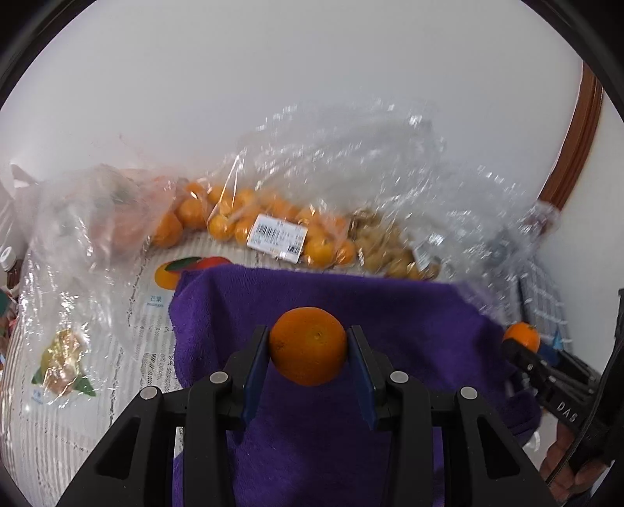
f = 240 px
Not the pixel distance, the real one: how far is point (499, 212) from point (257, 119) in cm? 30.8cm
How far off is point (499, 212) from whoever took this picture in cm? 20.1cm
What depth does the camera see point (299, 227) at in cm? 24.6cm
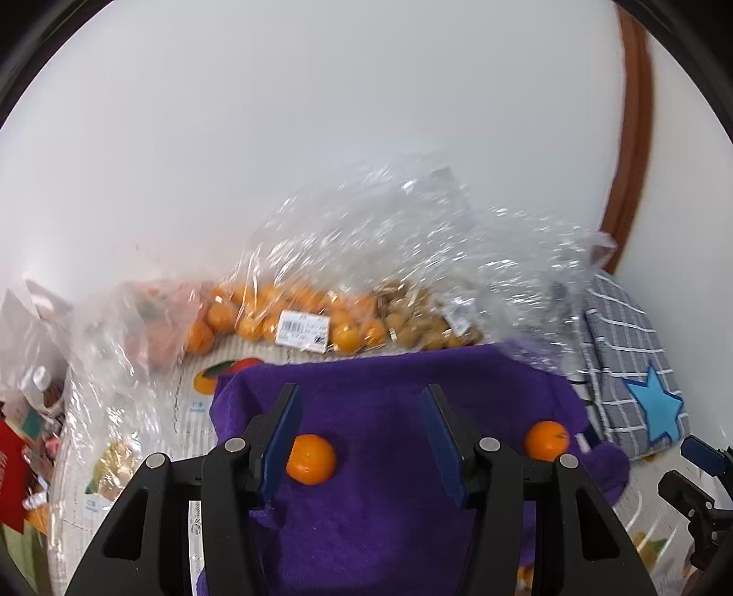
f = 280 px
Not the pixel distance, the real one: how far is point (187, 345) from point (173, 223) in cm? 16.7cm
How far off is point (187, 345) from whoever took this picture in cm? 25.7cm
What depth does the camera see point (551, 447) at in cm? 18.7cm
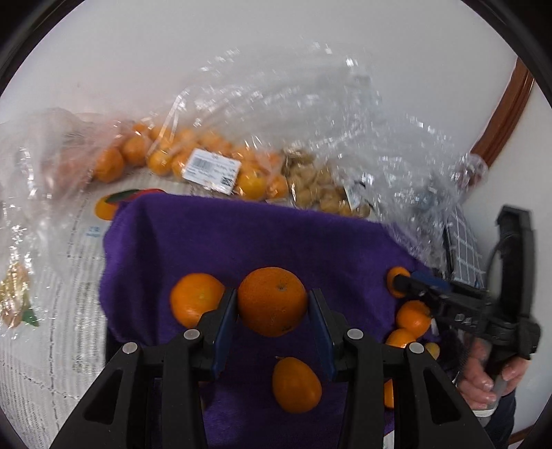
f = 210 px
Not the pixel distance, the real one: how far is point (401, 362) from point (255, 146) in cm? 23.8cm
How far off is point (415, 214) from whoever took this picture in cm? 25.0cm
What depth does the camera see point (95, 278) at in cm? 12.8cm
